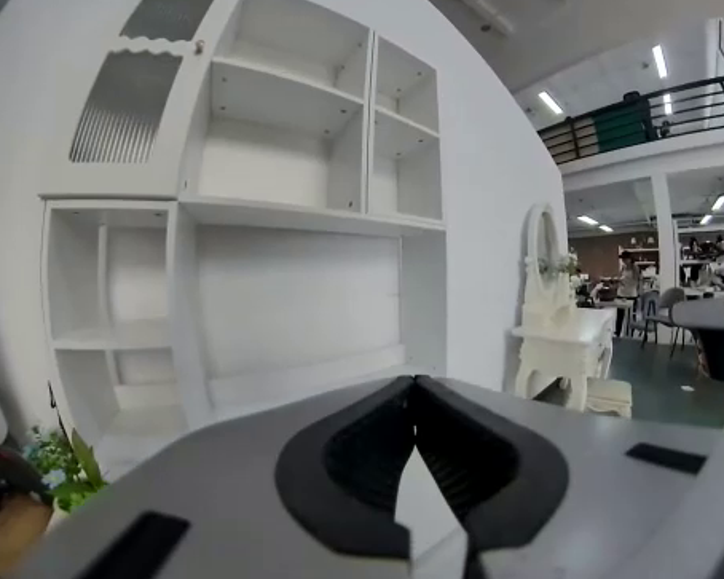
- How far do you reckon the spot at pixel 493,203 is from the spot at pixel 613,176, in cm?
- Best guess: 329.2 cm.
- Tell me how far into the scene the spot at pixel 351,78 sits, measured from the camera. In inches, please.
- 23.8 in, roughly.
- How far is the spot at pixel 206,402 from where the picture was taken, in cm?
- Somewhere near 59.5 cm.
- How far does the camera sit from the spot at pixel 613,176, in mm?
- The spot at pixel 613,176 sits about 2122 mm away.
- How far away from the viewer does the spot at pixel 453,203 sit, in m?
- The spot at pixel 453,203 sits about 1.013 m away.
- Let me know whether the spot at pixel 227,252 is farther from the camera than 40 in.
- No.
